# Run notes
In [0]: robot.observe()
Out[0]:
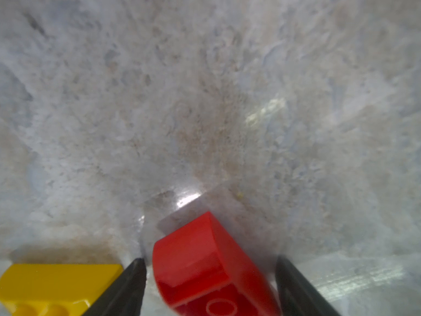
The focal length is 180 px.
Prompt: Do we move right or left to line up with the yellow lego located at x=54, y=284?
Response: To grasp the yellow lego located at x=54, y=284, the jaws have to slide left.

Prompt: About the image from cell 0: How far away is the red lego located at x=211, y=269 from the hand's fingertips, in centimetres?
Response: Measured at the fingertips, my distance to the red lego located at x=211, y=269 is 2.8 centimeters.

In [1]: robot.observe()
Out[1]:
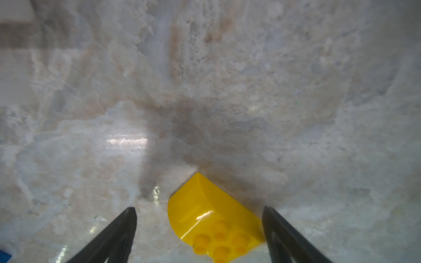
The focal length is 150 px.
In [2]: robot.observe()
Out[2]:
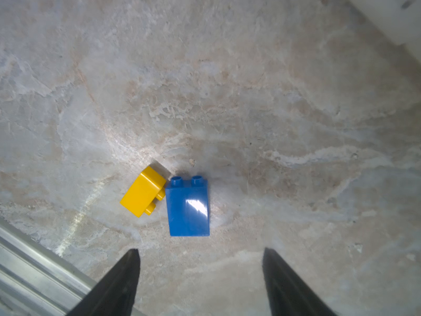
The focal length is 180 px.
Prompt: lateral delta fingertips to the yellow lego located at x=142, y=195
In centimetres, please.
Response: The horizontal offset in the image from the tool tip to the yellow lego located at x=142, y=195 is 4.3 centimeters to the left.

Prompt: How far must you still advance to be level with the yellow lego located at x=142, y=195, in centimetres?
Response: The yellow lego located at x=142, y=195 lies ahead of the gripper tips, along the gripper axis, by 4.7 centimeters.

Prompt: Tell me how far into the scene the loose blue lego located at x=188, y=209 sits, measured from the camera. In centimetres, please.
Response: Seen from the camera, the loose blue lego located at x=188, y=209 lies at a depth of 13.3 centimeters.

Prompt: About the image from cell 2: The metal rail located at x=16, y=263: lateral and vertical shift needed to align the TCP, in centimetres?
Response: To center the metal rail located at x=16, y=263 on the tool axis, the gripper moves 18.6 centimeters to the left and 8.1 centimeters down.

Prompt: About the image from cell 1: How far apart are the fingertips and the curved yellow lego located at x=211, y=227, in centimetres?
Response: The distance from the fingertips to the curved yellow lego located at x=211, y=227 is 1.7 centimeters.

